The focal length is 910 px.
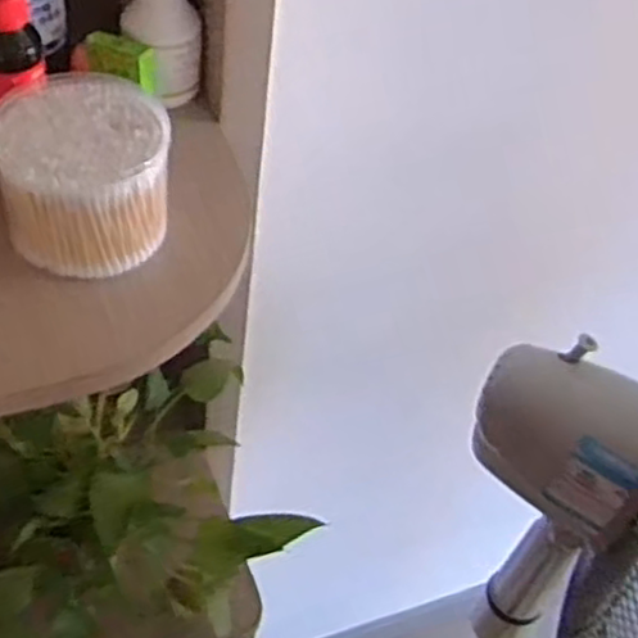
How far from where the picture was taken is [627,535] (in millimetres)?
714

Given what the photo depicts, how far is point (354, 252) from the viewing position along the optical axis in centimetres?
129.9

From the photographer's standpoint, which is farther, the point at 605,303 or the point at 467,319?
the point at 467,319

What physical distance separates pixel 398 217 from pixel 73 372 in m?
0.795

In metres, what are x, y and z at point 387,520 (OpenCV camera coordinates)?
(0.105, 0.314, 1.431)

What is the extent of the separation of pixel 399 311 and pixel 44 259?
83.6cm

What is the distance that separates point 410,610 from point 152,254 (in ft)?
3.557

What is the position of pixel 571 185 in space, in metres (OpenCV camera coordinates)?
(0.288, -0.153, 1.054)

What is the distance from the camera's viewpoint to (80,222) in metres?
0.499

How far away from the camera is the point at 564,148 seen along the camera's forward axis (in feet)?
3.399

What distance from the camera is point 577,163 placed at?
1033 millimetres

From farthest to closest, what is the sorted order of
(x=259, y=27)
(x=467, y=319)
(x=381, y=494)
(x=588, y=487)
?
(x=381, y=494)
(x=467, y=319)
(x=588, y=487)
(x=259, y=27)

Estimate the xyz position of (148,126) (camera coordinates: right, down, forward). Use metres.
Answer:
(-0.098, -0.111, 0.519)

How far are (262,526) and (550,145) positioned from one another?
0.580 meters

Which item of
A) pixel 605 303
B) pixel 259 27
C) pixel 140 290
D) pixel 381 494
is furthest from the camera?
pixel 381 494

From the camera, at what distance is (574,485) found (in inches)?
28.25

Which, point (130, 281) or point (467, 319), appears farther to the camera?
point (467, 319)

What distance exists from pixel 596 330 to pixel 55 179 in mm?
806

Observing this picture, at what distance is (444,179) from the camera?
1.171 meters

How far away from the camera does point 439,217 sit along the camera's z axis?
3.959ft

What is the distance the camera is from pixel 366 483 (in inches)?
56.22

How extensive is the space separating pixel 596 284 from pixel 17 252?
2.494 feet
